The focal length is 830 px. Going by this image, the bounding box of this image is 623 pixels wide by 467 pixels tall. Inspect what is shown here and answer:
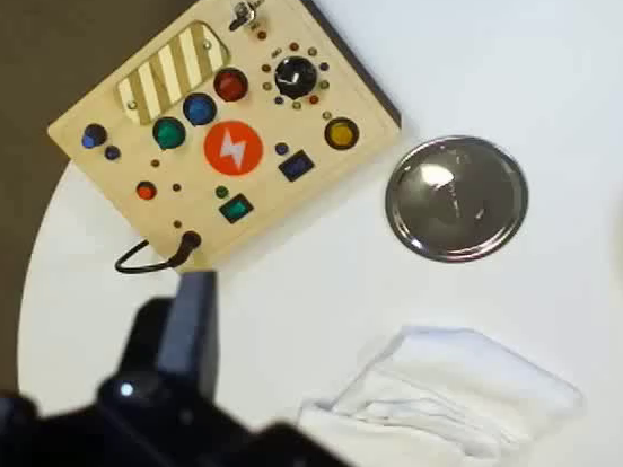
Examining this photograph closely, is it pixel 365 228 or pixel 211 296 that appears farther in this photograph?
pixel 365 228

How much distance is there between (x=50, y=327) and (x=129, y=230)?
4.82 inches

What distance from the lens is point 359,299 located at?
0.64 metres

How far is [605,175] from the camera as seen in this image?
58.2 cm

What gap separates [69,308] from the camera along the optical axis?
26.84 inches

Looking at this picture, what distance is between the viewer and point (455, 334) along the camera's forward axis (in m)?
0.65

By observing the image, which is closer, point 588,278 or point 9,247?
point 588,278

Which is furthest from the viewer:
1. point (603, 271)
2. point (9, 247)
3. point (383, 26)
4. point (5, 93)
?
point (9, 247)

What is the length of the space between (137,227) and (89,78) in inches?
35.27

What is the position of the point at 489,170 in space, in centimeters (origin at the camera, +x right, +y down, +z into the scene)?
(12.5, -4.4, 58.7)

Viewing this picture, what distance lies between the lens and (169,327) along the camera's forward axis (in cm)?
13.4

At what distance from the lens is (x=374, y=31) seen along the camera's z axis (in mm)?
554

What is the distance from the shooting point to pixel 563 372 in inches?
25.79

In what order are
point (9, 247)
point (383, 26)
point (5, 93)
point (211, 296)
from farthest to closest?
point (9, 247) → point (5, 93) → point (383, 26) → point (211, 296)

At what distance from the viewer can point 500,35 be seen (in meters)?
0.55

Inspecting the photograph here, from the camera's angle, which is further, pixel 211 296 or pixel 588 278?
pixel 588 278

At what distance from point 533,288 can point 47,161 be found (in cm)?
111.3

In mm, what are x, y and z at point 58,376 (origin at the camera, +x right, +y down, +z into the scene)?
(-219, 123, 713)

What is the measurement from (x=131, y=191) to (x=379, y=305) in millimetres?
208

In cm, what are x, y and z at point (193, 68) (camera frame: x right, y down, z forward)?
(-8.0, -11.2, 55.4)

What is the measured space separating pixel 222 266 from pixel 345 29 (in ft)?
0.68

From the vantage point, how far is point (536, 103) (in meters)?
0.56

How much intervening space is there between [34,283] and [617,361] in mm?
467
